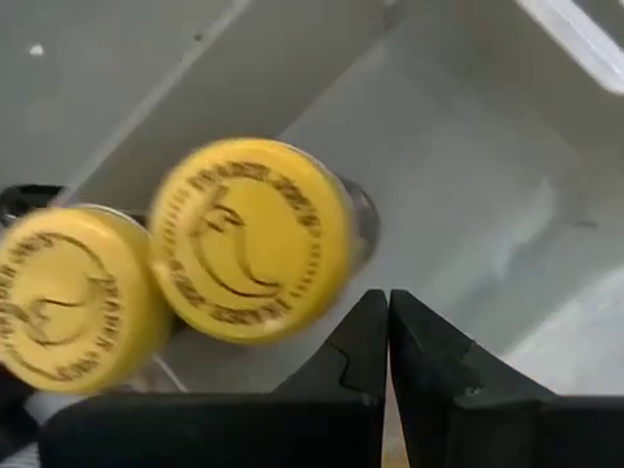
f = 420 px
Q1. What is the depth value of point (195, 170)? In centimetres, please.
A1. 10.0 centimetres

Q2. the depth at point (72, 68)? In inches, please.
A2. 9.6 inches

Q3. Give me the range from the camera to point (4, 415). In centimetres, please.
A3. 24.1 centimetres

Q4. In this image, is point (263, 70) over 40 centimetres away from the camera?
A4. no

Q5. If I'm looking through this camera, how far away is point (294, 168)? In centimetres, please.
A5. 9.4 centimetres

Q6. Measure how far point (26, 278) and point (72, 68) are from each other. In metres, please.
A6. 0.181 metres

